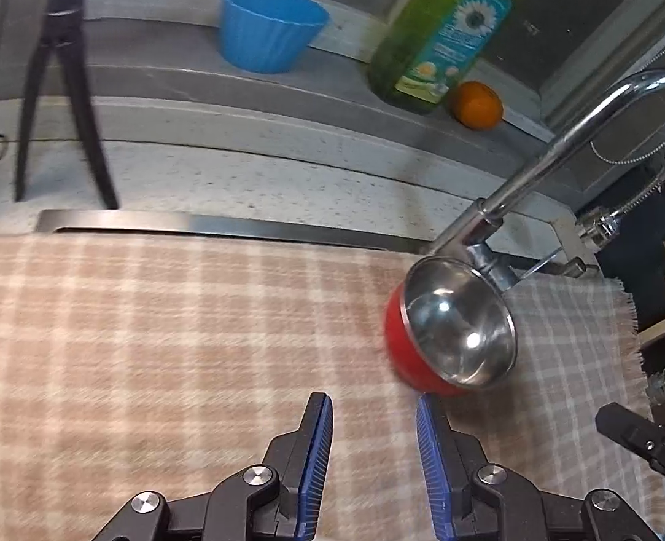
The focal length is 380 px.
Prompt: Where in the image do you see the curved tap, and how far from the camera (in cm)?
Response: (563, 146), 25.4 cm

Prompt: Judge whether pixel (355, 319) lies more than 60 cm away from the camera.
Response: Nope

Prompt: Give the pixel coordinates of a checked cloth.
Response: (137, 340)

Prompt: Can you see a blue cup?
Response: Yep

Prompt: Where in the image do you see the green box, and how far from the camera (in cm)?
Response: There isn't a green box in this view.

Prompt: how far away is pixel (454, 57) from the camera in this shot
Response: Around 34.4 cm

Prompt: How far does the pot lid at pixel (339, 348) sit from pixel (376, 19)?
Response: I don't see any pot lid in this image.

